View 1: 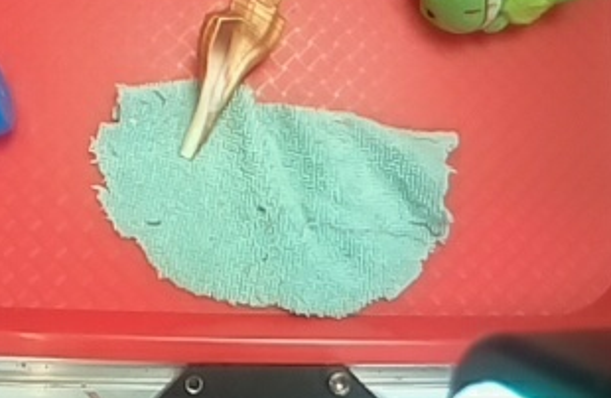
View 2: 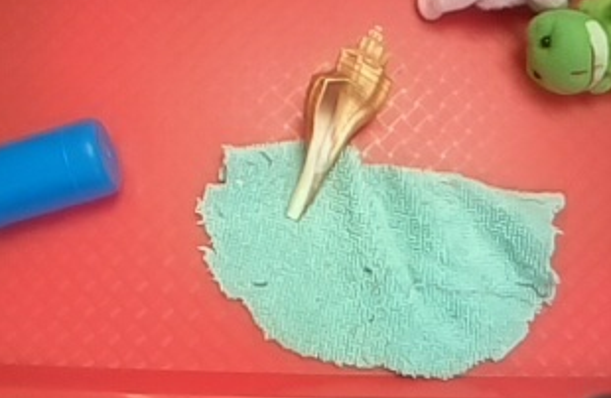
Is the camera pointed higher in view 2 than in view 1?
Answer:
Yes
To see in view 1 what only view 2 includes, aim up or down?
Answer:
Up
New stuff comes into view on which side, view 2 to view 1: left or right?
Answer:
Right
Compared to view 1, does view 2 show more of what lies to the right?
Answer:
No
